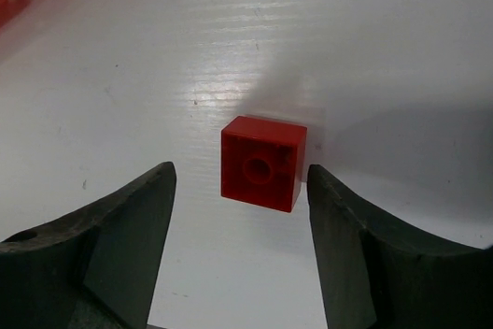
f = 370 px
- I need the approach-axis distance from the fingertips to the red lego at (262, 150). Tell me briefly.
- Looks like 0.6 cm.
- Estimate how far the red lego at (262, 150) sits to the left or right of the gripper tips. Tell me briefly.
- That's 0.9 cm to the right.
